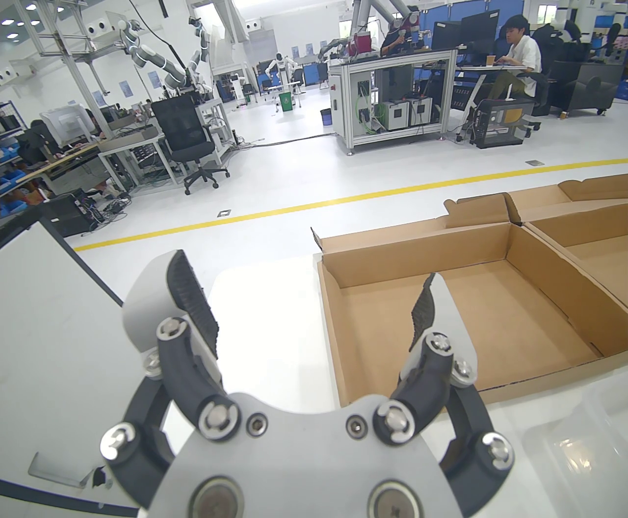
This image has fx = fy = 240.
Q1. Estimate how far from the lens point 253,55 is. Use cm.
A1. 533.2 centimeters

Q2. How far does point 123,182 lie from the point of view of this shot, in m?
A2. 3.286 meters

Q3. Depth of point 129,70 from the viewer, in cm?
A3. 450.6 centimeters

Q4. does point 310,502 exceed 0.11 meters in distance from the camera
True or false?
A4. false

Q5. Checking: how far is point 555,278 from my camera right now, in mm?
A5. 297 millimeters

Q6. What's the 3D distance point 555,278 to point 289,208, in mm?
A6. 1951 millimeters

